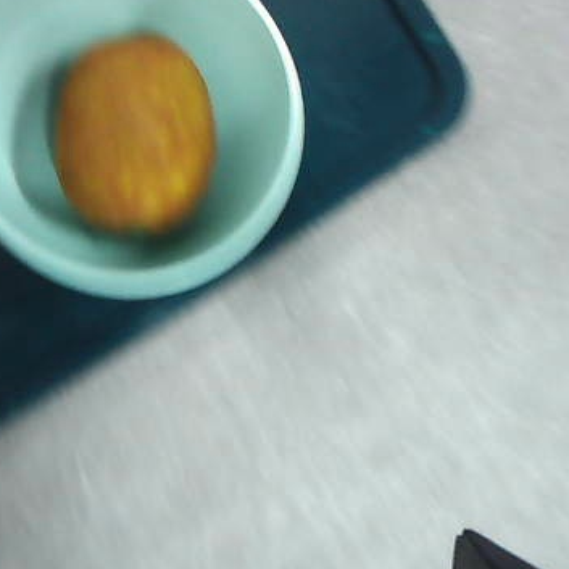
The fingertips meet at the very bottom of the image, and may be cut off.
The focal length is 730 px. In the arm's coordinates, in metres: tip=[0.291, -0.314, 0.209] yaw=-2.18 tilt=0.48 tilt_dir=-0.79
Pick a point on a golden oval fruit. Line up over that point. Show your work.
Golden oval fruit: pixel (136, 136)
Going straight down, the gripper lands at: (183, 502)
Gap right in the picture ≈ -0.019 m
Gap up in the picture ≈ 0.133 m
Picture right, in the arm's axes = (cos(yaw), sin(yaw)) = (cos(-2.18), sin(-2.18)) = (-0.572, -0.820)
Picture up, in the arm's axes = (-sin(yaw), cos(yaw)) = (0.820, -0.572)
Move = gap right × picture right + gap up × picture up = -0.019 × (-0.572, -0.820) + 0.133 × (0.820, -0.572) = (0.120, -0.060) m
New position = tip + move = (0.291, -0.314) + (0.120, -0.060) = (0.411, -0.374) m
Length of the move = √(0.120² + (-0.060)²) = 0.134 m
Lined up to begin with (within 0.02 m)? 0.134 ≥ 0.02, so no
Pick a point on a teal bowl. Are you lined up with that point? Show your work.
Teal bowl: pixel (0, 89)
Going straight down, the gripper lands at: (183, 502)
Gap right in the picture ≈ -0.068 m
Gap up in the picture ≈ 0.153 m
Picture right, in the arm's axes = (cos(yaw), sin(yaw)) = (cos(-2.18), sin(-2.18)) = (-0.572, -0.820)
Picture up, in the arm's axes = (-sin(yaw), cos(yaw)) = (0.820, -0.572)
Move = gap right × picture right + gap up × picture up = -0.068 × (-0.572, -0.820) + 0.153 × (0.820, -0.572) = (0.164, -0.032) m
New position = tip + move = (0.291, -0.314) + (0.164, -0.032) = (0.455, -0.346) m
Length of the move = √(0.164² + (-0.032)²) = 0.167 m
Lined up (within 0.02 m)? 0.167 ≥ 0.02, so no
